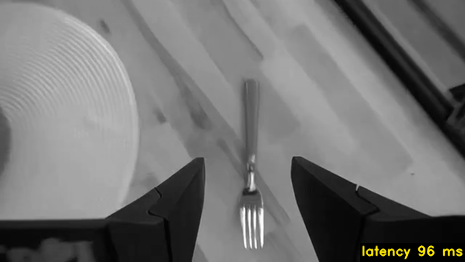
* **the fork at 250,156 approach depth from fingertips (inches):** 6.0
